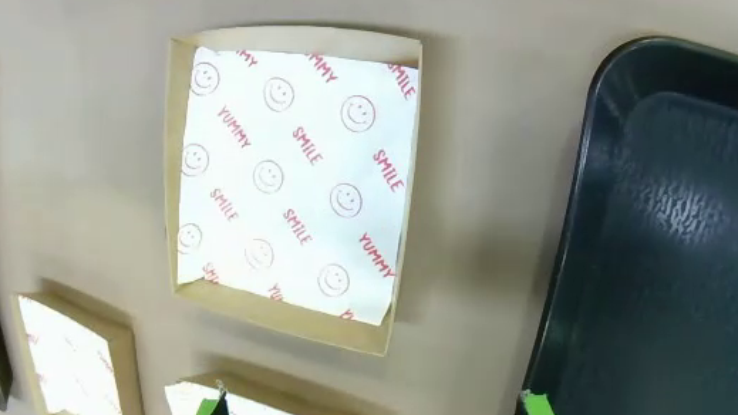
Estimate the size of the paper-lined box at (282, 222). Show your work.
Actual size ~ 14.9 cm
Opposite edges: (274, 328), (299, 28)
Apparent size = sqrt((299 - 274)**2 + (328 - 28)**2) = 301 px
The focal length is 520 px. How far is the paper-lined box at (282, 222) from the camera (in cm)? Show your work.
Depth = focal length * actual size / apparent size = 520 * 14.9 / 301 = 25.7 cm
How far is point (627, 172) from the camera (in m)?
0.20
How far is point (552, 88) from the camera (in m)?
0.20
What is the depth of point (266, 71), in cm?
24.4
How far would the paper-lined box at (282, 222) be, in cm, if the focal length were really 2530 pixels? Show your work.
Depth = focal length * actual size / apparent size = 2530 * 14.9 / 301 = 125.2 cm
